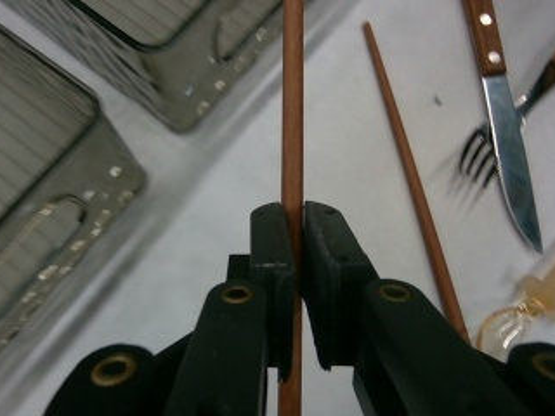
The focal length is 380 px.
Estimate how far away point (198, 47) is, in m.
0.164
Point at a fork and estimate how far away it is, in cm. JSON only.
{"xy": [477, 153], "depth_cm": 21.8}
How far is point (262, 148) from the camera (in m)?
0.217
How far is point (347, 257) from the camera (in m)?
0.076
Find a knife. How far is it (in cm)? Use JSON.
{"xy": [505, 120], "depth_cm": 21.8}
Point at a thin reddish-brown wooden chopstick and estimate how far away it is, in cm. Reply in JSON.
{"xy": [430, 247], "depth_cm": 20.3}
